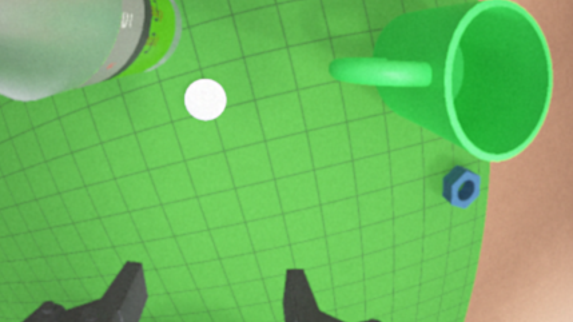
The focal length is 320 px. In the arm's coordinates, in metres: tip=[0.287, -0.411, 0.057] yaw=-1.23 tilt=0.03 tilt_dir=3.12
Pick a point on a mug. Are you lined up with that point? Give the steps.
Mug: pixel (482, 74)
Going straight down, the gripper lands at: (229, 181)
Error right in the image ≈ 0.148 m
Error up in the image ≈ 0.082 m
Image right, in the arm's axes = (cos(yaw), sin(yaw)) = (cos(-1.23), sin(-1.23)) = (0.334, -0.942)
Image up, in the arm's axes = (-sin(yaw), cos(yaw)) = (0.942, 0.334)
Move = error right × image right + error up × image up = 0.148 × (0.334, -0.942) + 0.082 × (0.942, 0.334) = (0.127, -0.112) m
Target = tip + move = (0.287, -0.411) + (0.127, -0.112) = (0.414, -0.523) m
Distance to move = √(0.127² + (-0.112)²) = 0.169 m
Lined up (within 0.02 m)? 0.169 ≥ 0.02, so no
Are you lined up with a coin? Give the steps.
Coin: pixel (205, 99)
Going straight down, the gripper lands at: (229, 181)
Error right in the image ≈ -0.015 m
Error up in the image ≈ 0.052 m
Image right, in the arm's axes = (cos(yaw), sin(yaw)) = (cos(-1.23), sin(-1.23)) = (0.334, -0.942)
Image up, in the arm's axes = (-sin(yaw), cos(yaw)) = (0.942, 0.334)
Move = error right × image right + error up × image up = -0.015 × (0.334, -0.942) + 0.052 × (0.942, 0.334) = (0.044, 0.031) m
Target = tip + move = (0.287, -0.411) + (0.044, 0.031) = (0.331, -0.380) m
Distance to move = √(0.044² + 0.031²) = 0.054 m
Lined up (within 0.02 m)? 0.054 ≥ 0.02, so no
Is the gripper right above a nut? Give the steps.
Nut: pixel (465, 191)
Going straight down, the gripper lands at: (229, 181)
Error right in the image ≈ 0.170 m
Error up in the image ≈ -0.002 m
Image right, in the arm's axes = (cos(yaw), sin(yaw)) = (cos(-1.23), sin(-1.23)) = (0.334, -0.942)
Image up, in the arm's axes = (-sin(yaw), cos(yaw)) = (0.942, 0.334)
Move = error right × image right + error up × image up = 0.170 × (0.334, -0.942) + (-0.002) × (0.942, 0.334) = (0.055, -0.161) m
Target = tip + move = (0.287, -0.411) + (0.055, -0.161) = (0.342, -0.572) m
Distance to move = √(0.055² + (-0.161)²) = 0.170 m
Lined up (within 0.02 m)? 0.170 ≥ 0.02, so no
